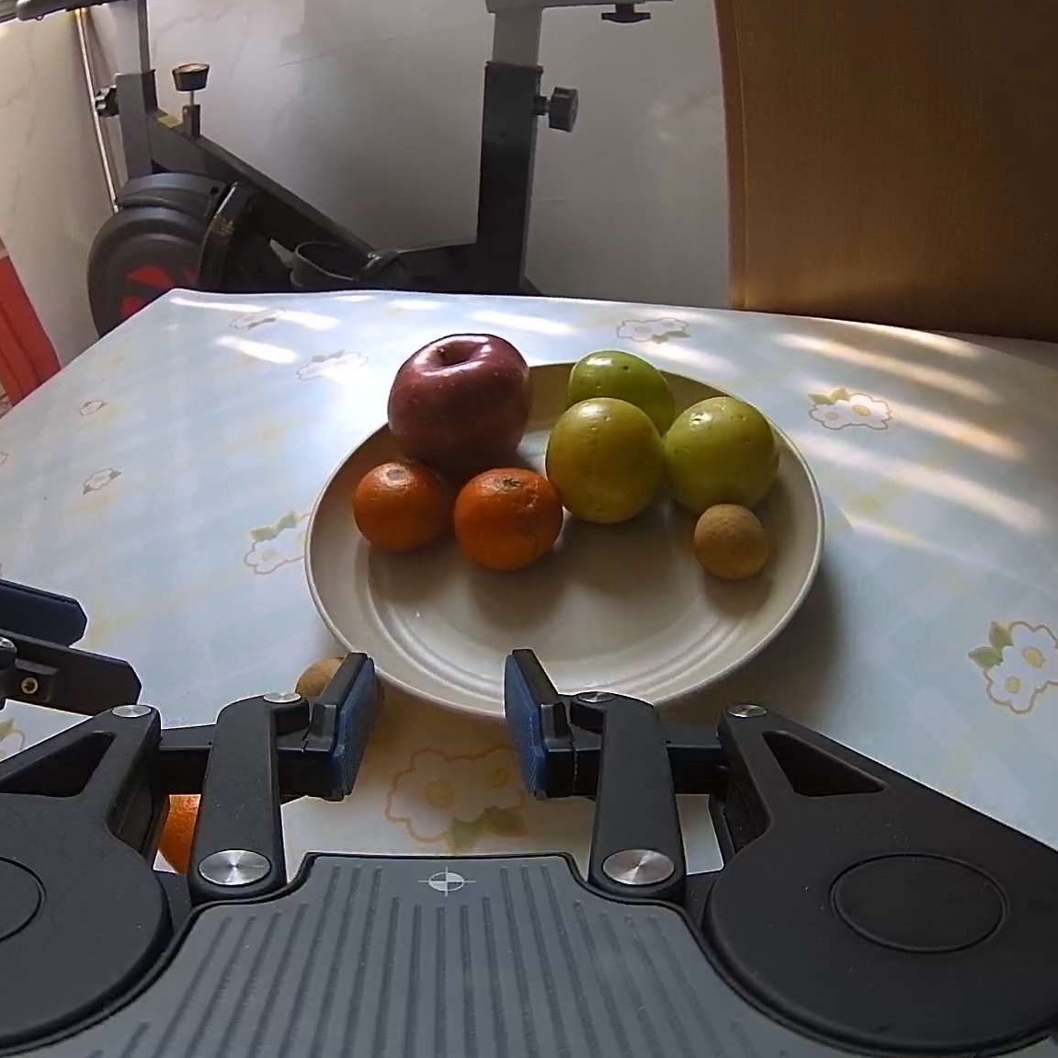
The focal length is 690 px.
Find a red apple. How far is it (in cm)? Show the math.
Position in the image: (461, 396)
Opposite edges: (388, 405), (529, 405)
Size in the image = 529 - 388 = 141 px
Physical size ≈ 5.8 cm
Depth = focal length · physical size / size in the image = 690 · 5.8 / 141 = 28.4 cm
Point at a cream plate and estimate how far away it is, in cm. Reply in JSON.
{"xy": [620, 611], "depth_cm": 23.7}
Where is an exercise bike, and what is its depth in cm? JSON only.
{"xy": [196, 217], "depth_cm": 92.9}
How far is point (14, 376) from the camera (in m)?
0.798
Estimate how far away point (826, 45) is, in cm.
29.4
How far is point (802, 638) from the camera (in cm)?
21.4
